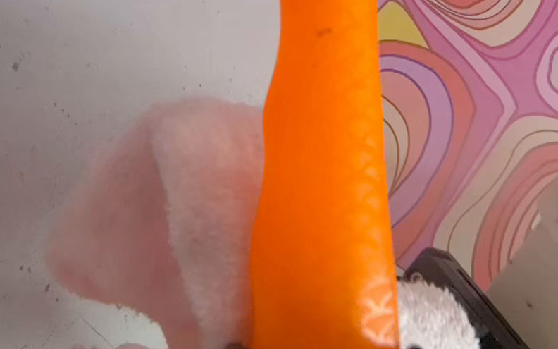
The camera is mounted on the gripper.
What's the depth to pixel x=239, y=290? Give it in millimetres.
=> 101 millimeters
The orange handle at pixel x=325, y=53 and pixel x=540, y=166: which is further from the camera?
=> pixel x=540, y=166
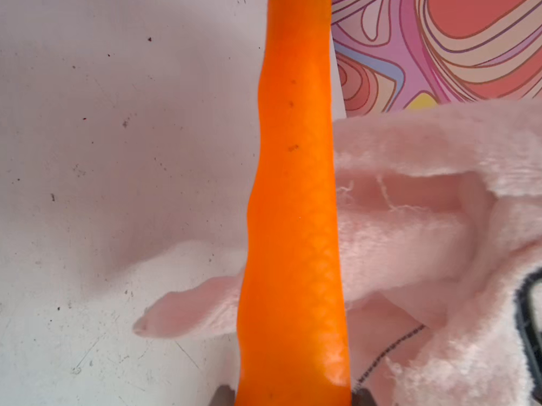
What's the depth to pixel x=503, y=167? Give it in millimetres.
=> 119 millimeters
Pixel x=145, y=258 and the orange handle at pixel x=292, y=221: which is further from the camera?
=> pixel x=145, y=258
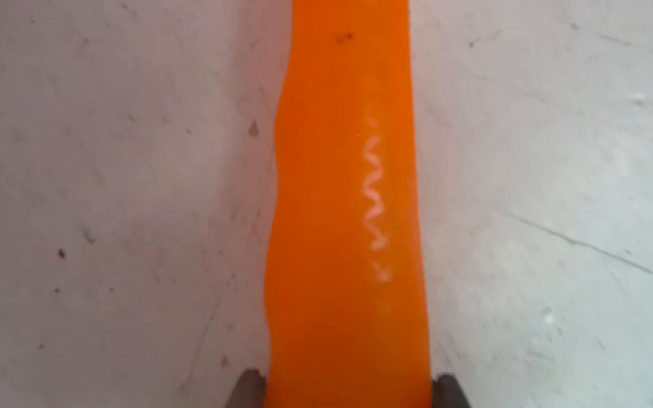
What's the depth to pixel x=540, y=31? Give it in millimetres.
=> 90 millimeters
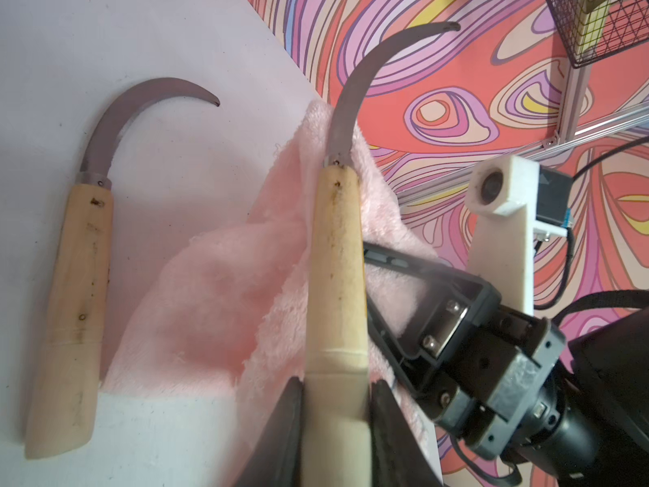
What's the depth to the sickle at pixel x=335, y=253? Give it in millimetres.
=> 108 millimeters
